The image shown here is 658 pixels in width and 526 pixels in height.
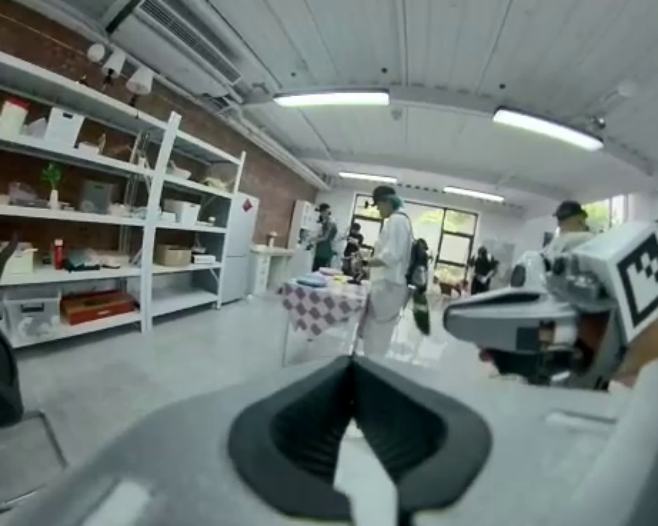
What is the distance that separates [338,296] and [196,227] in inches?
66.24

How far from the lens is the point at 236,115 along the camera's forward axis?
7.829 ft

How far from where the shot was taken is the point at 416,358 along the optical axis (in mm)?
2211

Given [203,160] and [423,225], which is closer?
[203,160]

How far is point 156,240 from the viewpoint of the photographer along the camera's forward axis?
2109 mm

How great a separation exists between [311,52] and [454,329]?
8.234 feet

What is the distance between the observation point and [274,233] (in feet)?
13.93

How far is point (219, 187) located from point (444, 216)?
15.896 feet

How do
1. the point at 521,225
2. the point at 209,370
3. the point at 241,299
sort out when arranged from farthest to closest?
1. the point at 521,225
2. the point at 241,299
3. the point at 209,370

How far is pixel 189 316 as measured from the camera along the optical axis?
7.210 feet

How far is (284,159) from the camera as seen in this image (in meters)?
3.78

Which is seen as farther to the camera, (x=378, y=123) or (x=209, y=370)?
(x=378, y=123)

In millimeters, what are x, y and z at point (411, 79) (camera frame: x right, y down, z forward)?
(804, -1821, 1627)

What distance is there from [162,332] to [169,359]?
1.452 feet

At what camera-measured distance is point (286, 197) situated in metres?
4.45

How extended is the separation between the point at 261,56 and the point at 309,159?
2.45 m

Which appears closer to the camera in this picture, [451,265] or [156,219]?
[156,219]

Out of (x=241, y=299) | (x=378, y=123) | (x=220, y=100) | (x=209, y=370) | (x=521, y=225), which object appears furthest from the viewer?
(x=521, y=225)

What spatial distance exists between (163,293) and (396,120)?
3.63 m

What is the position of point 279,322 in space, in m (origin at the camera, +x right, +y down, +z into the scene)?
(-0.623, 0.740, 2.623)

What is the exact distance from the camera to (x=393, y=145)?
321.0cm

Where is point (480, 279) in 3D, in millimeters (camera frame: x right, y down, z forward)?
(2929, 352, 3638)

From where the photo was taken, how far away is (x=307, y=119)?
9.409 ft
